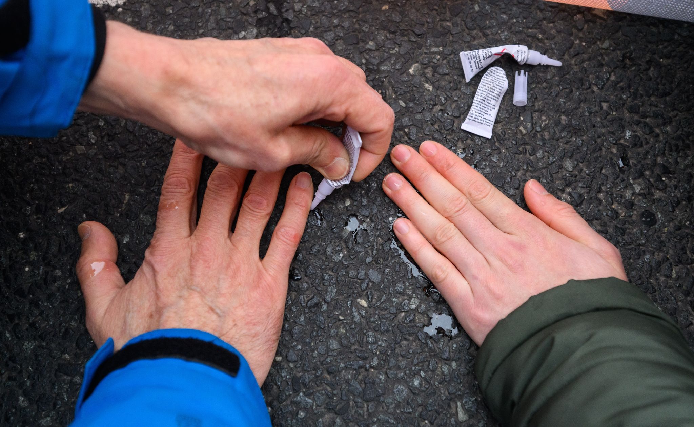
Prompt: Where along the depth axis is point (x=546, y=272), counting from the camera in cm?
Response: Around 36 cm.

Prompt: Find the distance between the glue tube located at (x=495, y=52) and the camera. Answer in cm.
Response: 41 cm from the camera.

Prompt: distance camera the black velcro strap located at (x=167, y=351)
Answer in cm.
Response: It's about 32 cm away.

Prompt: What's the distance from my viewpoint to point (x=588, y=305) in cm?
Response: The depth is 34 cm.

